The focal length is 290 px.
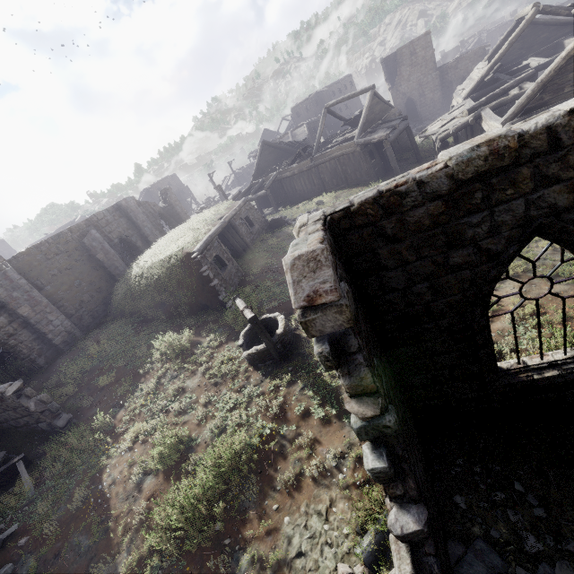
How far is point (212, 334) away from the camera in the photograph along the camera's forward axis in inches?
479

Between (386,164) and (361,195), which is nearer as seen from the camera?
(361,195)

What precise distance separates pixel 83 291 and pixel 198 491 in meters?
14.3

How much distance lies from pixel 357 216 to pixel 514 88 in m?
21.1

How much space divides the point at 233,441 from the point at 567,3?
73737 mm

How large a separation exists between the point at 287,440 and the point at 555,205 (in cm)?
705

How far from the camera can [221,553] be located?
18.7 feet

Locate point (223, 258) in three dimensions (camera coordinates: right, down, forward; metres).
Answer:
(-3.25, -1.45, 14.75)

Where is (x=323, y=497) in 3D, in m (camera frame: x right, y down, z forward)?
(0.75, 4.36, 5.95)

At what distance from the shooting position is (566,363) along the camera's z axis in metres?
5.18

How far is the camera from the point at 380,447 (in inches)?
147

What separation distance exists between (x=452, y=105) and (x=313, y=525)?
3040cm

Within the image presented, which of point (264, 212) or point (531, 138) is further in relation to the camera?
point (264, 212)

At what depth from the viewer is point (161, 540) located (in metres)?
5.93

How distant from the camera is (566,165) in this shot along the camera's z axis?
346 centimetres

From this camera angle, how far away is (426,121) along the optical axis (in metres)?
40.5

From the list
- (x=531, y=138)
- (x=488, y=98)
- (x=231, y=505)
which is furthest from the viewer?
(x=488, y=98)

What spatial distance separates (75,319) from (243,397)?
475 inches

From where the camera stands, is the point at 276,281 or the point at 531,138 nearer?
the point at 531,138

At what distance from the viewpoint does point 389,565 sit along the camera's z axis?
4.60 metres

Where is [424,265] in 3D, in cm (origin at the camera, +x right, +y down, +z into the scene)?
(209, -33, 437)

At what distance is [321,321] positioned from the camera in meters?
3.16

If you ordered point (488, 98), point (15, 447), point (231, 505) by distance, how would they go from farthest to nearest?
point (488, 98) > point (15, 447) > point (231, 505)
